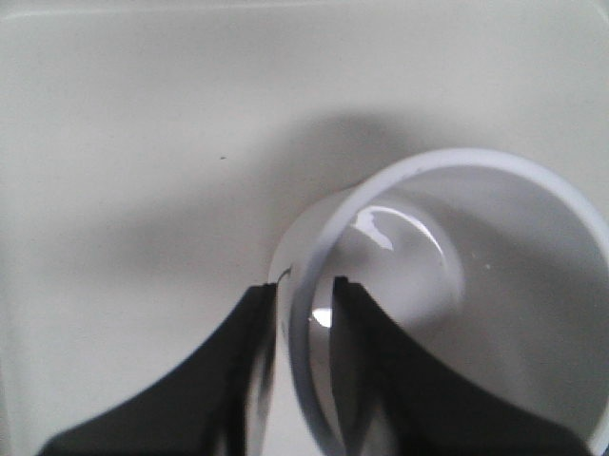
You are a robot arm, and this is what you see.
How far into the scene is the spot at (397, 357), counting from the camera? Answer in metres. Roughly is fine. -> 0.08
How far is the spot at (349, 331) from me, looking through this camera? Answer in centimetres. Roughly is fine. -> 10
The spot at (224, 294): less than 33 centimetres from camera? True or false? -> true
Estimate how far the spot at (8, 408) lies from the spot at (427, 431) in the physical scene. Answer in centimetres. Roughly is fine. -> 17
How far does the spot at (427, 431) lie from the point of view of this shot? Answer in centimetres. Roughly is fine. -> 6
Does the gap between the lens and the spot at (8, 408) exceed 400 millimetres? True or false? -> false
